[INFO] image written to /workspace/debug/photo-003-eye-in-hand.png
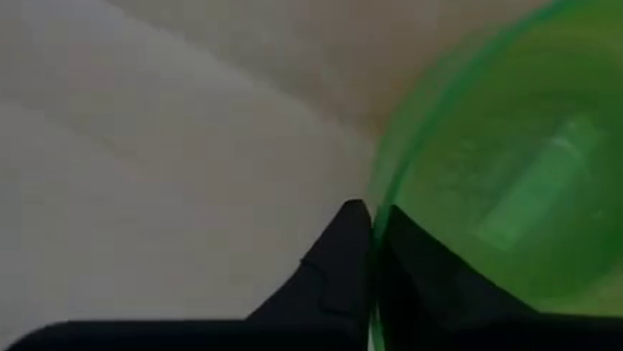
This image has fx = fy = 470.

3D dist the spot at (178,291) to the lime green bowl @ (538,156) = 4.5 in
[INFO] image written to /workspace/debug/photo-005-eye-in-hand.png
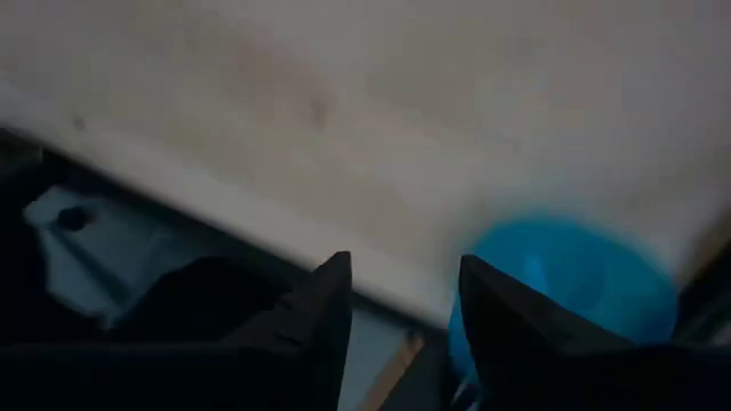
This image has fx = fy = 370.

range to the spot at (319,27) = 7.6 in
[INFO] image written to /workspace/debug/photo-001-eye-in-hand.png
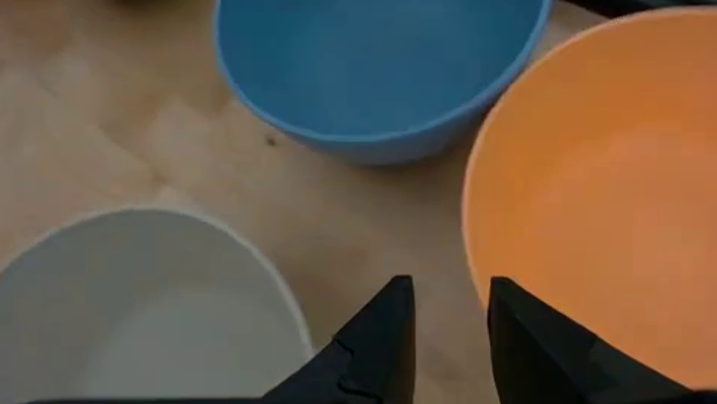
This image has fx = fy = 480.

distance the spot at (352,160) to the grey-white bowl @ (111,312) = 5.5 in
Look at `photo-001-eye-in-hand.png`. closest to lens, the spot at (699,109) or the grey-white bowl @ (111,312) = the spot at (699,109)
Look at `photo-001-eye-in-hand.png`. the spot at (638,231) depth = 8.1 in
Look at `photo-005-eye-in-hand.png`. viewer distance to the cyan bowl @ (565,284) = 8.8 in
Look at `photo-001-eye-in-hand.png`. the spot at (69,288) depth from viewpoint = 8.7 in
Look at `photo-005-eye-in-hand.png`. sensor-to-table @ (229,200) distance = 9.1 in
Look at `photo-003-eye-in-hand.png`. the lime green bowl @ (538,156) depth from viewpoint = 5.1 in
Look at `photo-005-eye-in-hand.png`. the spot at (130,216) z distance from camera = 9.5 in
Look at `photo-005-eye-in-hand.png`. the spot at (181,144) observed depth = 8.7 in
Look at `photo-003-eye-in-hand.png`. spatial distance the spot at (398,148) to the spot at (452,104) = 0.7 in
